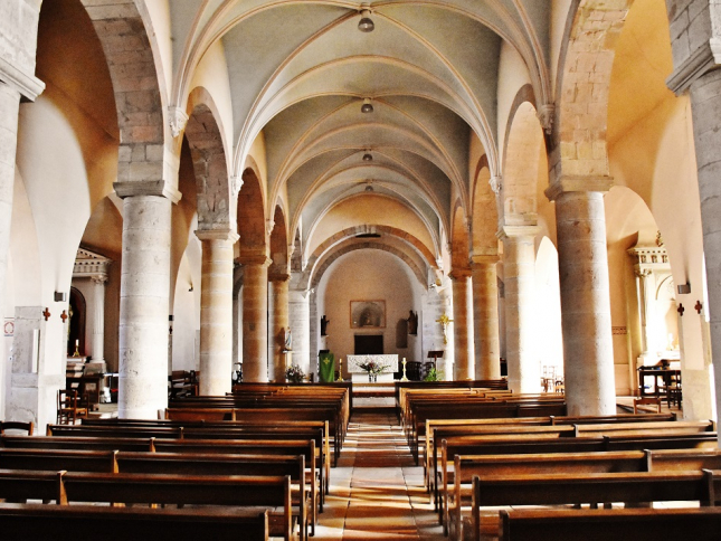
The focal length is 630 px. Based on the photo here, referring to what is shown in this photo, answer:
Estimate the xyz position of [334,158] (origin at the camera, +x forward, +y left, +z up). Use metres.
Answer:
(19.39, 0.79, 3.44)

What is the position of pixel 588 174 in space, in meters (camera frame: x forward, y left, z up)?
(8.46, -3.01, 1.26)

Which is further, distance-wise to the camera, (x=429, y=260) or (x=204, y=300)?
(x=429, y=260)

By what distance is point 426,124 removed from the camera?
15679mm

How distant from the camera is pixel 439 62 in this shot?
1217cm

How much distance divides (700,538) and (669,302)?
15.6 meters

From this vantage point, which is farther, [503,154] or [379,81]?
[379,81]

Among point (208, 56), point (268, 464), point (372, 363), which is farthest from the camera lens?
point (372, 363)

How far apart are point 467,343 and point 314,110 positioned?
7.89 meters

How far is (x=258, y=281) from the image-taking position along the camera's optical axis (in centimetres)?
1589

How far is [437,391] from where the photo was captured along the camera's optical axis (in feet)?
37.0

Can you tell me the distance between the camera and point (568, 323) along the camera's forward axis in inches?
327

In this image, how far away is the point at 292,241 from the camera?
20132 millimetres

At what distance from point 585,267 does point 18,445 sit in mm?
6690

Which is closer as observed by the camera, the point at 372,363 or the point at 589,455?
the point at 589,455

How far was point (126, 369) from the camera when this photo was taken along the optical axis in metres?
7.84

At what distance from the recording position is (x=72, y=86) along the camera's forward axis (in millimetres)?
10441

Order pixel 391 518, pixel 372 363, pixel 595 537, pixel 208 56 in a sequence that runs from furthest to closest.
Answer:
pixel 372 363, pixel 208 56, pixel 391 518, pixel 595 537

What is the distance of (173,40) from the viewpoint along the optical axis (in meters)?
8.79

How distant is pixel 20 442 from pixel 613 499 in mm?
4248

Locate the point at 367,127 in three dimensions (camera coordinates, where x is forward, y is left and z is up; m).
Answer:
(16.90, -0.17, 3.80)

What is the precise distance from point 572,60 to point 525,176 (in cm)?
382

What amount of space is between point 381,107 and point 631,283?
779cm
